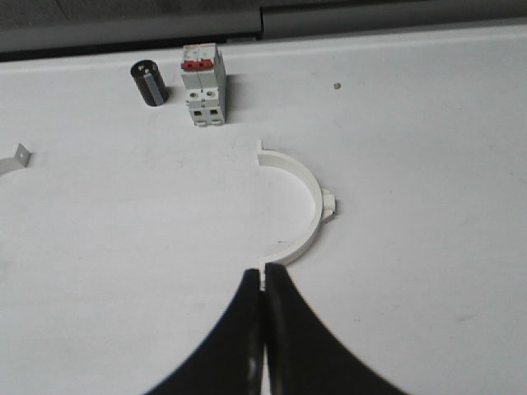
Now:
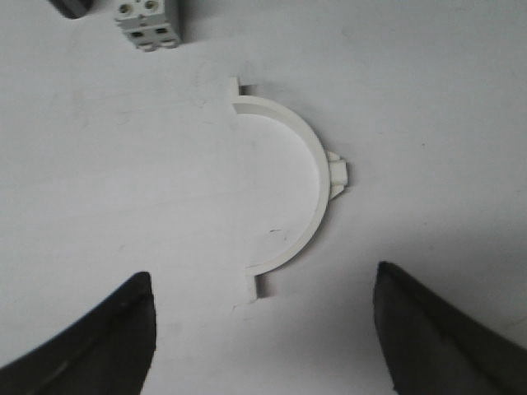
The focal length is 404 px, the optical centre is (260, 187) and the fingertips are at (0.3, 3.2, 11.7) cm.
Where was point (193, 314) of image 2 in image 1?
[214, 296]
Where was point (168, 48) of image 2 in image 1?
[216, 125]
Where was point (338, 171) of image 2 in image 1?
[328, 199]
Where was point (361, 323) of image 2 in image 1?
[344, 309]
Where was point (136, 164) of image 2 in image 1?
[184, 193]
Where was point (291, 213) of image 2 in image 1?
[294, 230]
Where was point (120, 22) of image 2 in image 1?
[189, 103]
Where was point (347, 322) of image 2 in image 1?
[334, 309]
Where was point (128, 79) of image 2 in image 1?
[185, 142]
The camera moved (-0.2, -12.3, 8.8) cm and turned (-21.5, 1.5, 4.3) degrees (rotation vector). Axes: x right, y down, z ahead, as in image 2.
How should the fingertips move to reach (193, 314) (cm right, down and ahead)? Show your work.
Same point in image 1: (214, 296)
Lens distortion: small
With the camera's turn undone = (214, 296) rotated by (21.5, -1.5, -4.3) degrees = (207, 145)
Shift in y = 145 - 314 = -169 px
Pixels from centre = 145 - 187 = -42 px
Depth = (focal length × move down - pixels from centre × move ahead) / shift = (404 × (-12.3) - (-42) × 8.8) / (-169) = (-4969.2 - (-369.6)) / (-169) = -4599.6 / (-169) = 27.2 cm
Right of the camera = (x - centre x) × depth / focal length = (193 - 260) × 27.2 / 404 = -4.5 cm
Down from the camera = (y - centre y) × depth / focal length = (314 - 187) × 27.2 / 404 = 8.6 cm
Offset = (right, down, depth) - fingertips = (-4.5, 8.6, 27.2) - (0.3, 3.2, 11.7) = (-4.8, 5.4, 15.5) cm
If I closed now, would that point be between the fingertips? no
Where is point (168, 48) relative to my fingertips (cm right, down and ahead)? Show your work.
Same point in image 1: (216, 125)
Lens distortion: small
With the camera's turn undone = (216, 125) rotated by (21.5, -1.5, -4.3) degrees = (187, -44)
Shift in y = -44 - 48 = -92 px
Pixels from centre = -44 - 187 = -231 px
Depth = (focal length × move down - pixels from centre × move ahead) / shift = (404 × (-12.3) - (-231) × 8.8) / (-92) = (-4969.2 - (-2032.8)) / (-92) = -2936.4 / (-92) = 31.9 cm
Right of the camera = (x - centre x) × depth / focal length = (168 - 260) × 31.9 / 404 = -7.3 cm
Down from the camera = (y - centre y) × depth / focal length = (48 - 187) × 31.9 / 404 = -11.0 cm
Offset = (right, down, depth) - fingertips = (-7.3, -11.0, 31.9) - (0.3, 3.2, 11.7) = (-7.6, -14.2, 20.2) cm
If I closed now, would that point be between the fingertips? no
